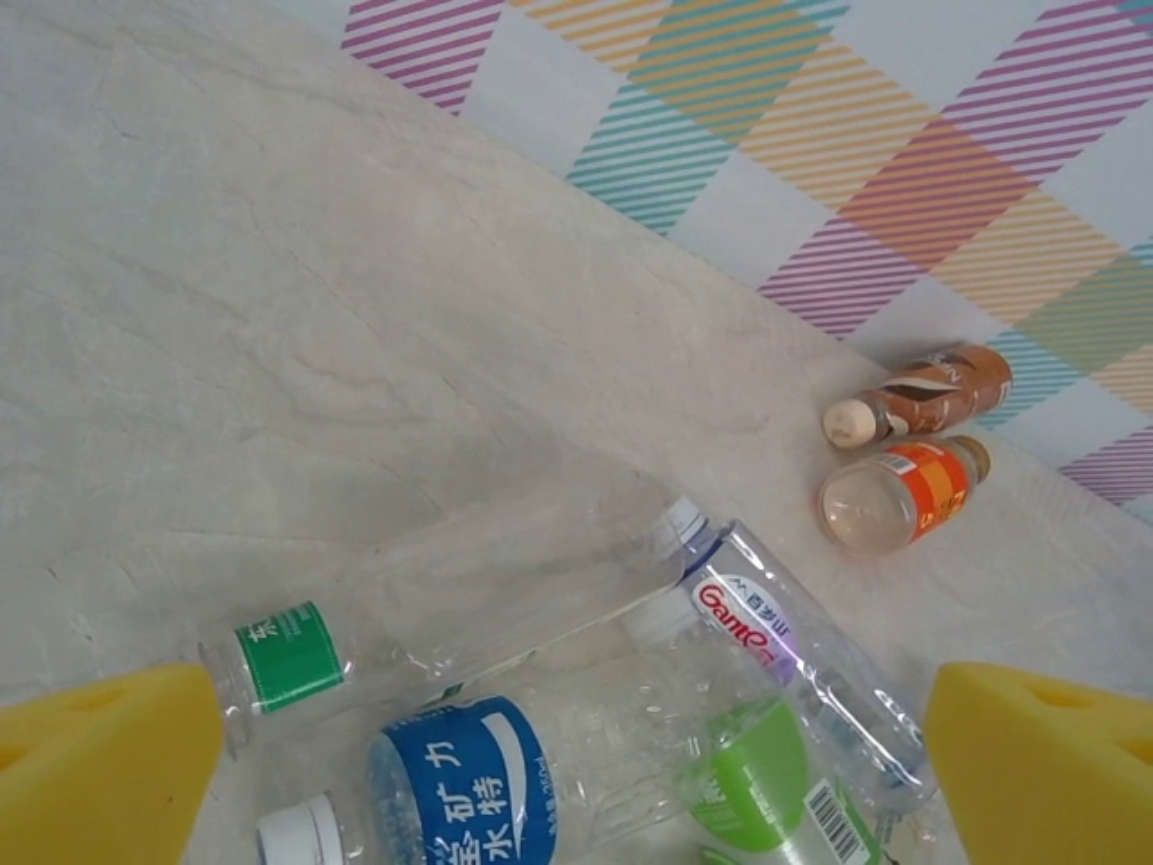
Can I get the width of the bottle located at (883, 500), in cm? A rough figure will do. 6 cm
